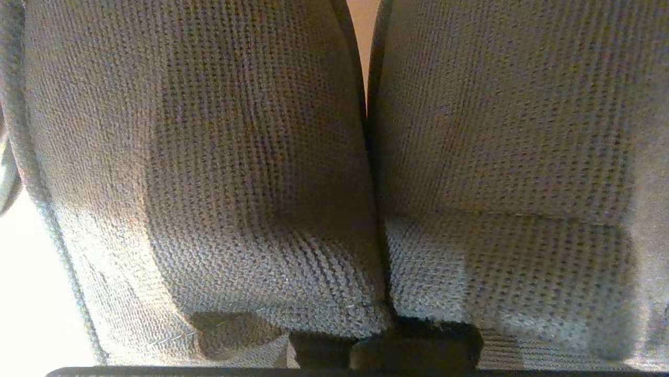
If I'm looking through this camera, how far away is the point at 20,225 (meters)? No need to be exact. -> The camera is 0.24 m from the point at 20,225.
